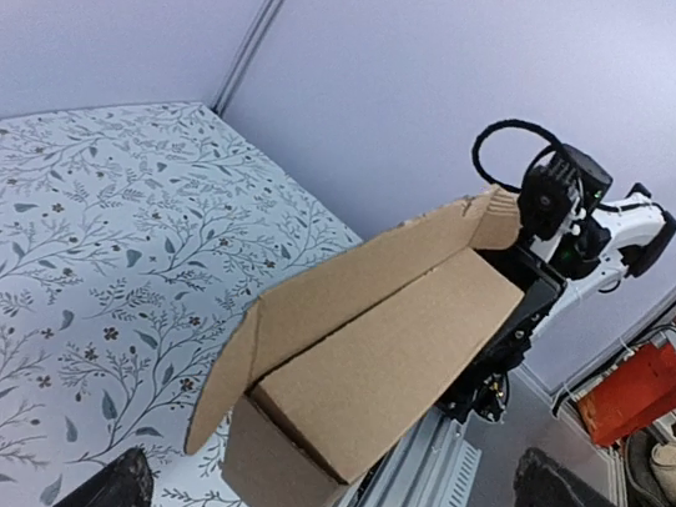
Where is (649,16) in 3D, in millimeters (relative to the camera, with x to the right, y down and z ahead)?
(551, -421, 534)

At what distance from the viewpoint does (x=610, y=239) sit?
410 mm

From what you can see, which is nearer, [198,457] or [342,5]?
[198,457]

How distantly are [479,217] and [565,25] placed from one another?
61.5 centimetres

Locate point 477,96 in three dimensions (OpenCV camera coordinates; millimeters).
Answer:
(258, -290, 725)

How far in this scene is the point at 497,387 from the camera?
2.258 feet

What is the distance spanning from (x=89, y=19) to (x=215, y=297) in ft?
1.610

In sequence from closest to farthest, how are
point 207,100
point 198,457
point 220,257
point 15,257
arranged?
point 198,457 → point 15,257 → point 220,257 → point 207,100

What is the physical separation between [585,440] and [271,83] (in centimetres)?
106.4

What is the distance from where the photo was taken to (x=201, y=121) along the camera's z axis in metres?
0.851

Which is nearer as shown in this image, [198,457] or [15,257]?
[198,457]

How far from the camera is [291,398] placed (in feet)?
0.486

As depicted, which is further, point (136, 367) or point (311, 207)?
point (311, 207)

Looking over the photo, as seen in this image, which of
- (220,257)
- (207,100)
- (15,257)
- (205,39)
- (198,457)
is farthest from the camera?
(207,100)

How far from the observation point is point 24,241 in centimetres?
39.9

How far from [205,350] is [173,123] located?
20.65 inches

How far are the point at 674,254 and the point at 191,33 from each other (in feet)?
3.366

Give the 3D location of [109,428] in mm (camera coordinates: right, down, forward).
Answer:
(-206, 157, 323)

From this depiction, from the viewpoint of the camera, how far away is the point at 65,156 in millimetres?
535

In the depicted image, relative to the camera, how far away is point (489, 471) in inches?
21.39

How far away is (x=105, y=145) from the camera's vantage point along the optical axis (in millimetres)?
608

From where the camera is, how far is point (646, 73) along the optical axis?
0.569m

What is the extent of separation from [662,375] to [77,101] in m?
1.258
